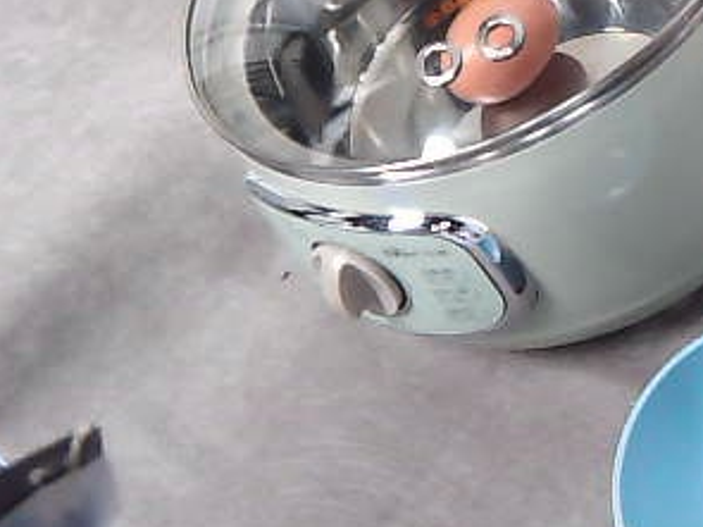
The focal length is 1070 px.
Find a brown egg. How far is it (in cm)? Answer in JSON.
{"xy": [501, 32], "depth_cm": 42.4}
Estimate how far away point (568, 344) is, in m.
0.45
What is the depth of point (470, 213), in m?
0.35
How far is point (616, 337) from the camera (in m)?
0.44
